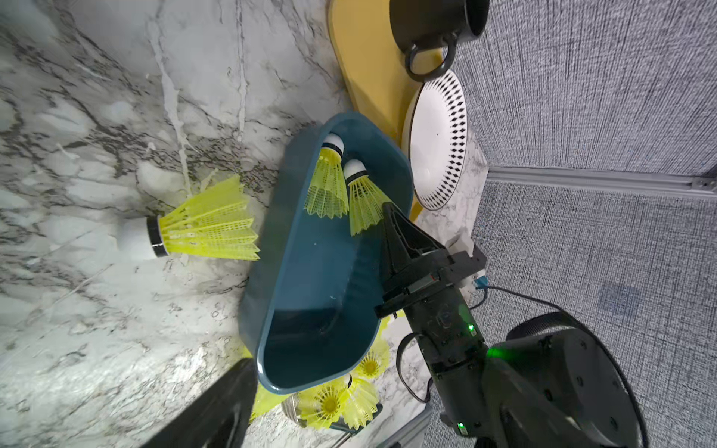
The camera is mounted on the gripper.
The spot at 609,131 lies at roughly 528 millimeters from the camera.
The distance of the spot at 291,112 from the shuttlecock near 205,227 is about 132 millimeters.
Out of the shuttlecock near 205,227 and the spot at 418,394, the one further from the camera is the spot at 418,394.
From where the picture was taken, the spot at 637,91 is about 426 millimeters away.
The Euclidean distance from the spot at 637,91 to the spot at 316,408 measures 692 millimeters.
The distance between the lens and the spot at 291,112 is 241 millimeters.
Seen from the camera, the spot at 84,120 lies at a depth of 145 millimeters.
